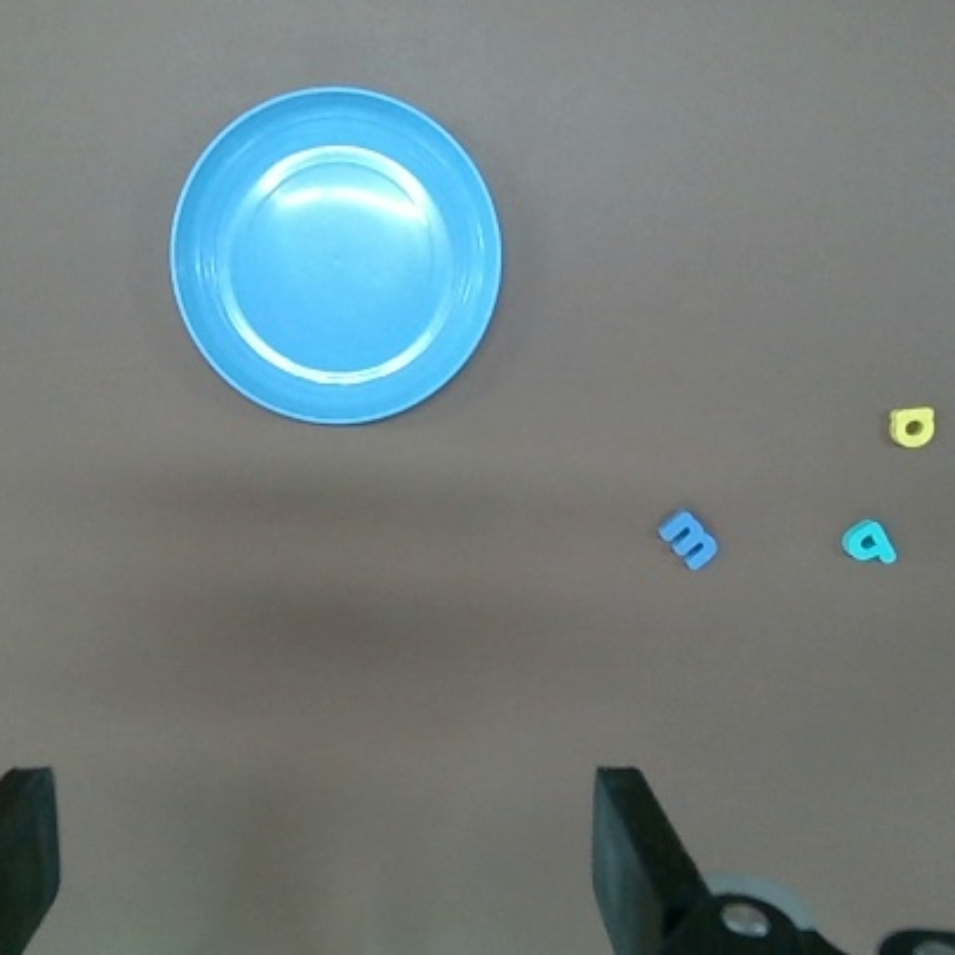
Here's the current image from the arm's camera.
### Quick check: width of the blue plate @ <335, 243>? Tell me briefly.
The blue plate @ <335, 243> has a width of 19.6 cm.

